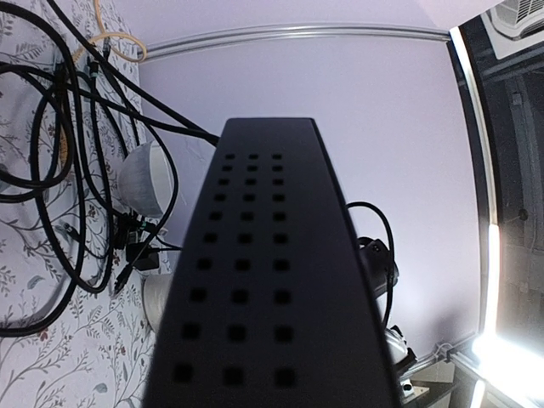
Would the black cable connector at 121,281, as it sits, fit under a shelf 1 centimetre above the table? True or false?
false
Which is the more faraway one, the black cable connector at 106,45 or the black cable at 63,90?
black cable connector
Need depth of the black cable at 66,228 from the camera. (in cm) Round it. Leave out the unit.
22
